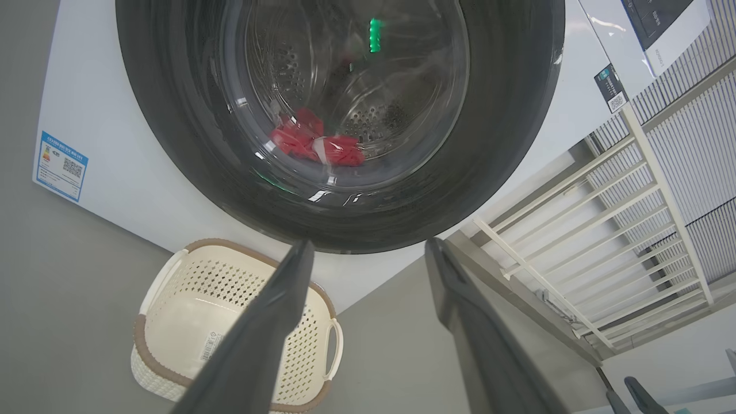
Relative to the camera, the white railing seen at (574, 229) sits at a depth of 1.632 meters.
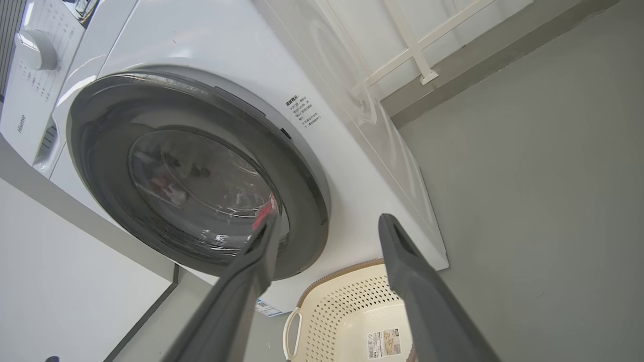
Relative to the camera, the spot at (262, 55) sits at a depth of 0.314 meters.
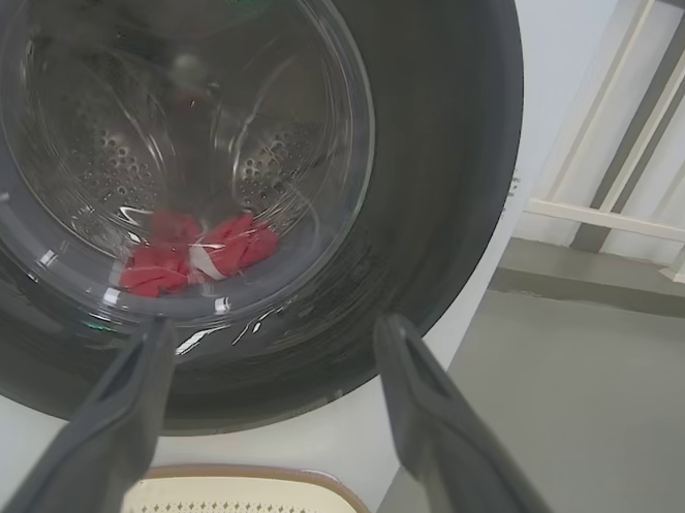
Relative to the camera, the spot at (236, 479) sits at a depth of 0.514 meters.
